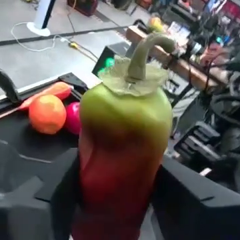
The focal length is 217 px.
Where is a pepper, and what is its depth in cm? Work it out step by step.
Pixel: (123, 146)
Edges: (80, 132), (168, 138)
Size in pixels = √((168 − 80)² + (138 − 132)²) = 88 px
True size ≈ 3.2 cm
Depth = focal length × true size / size in pixels = 217 × 3.2 / 88 = 7.9 cm
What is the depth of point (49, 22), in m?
2.987
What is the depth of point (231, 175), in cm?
26.6
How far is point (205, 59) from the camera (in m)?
1.471
